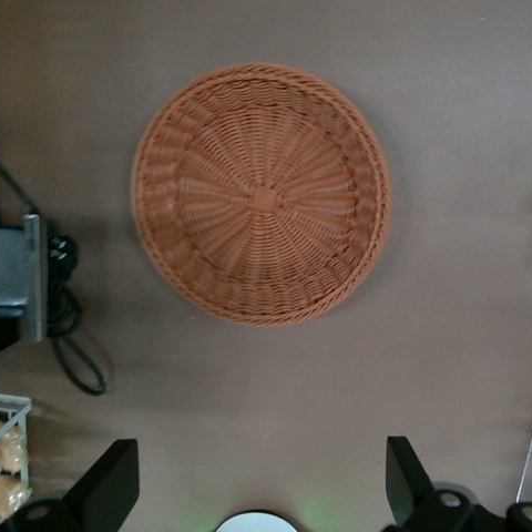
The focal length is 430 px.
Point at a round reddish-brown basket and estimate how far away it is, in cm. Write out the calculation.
Pixel: (261, 185)
Edges: (261, 63), (261, 324)
Apparent size = 324 - 63 = 261 px
Physical size ≈ 29.1 cm
Distance = focal length · physical size / apparent size = 430 · 29.1 / 261 = 47.9 cm
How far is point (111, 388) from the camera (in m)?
0.611
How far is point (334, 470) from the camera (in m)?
0.643
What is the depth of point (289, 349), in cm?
59.0
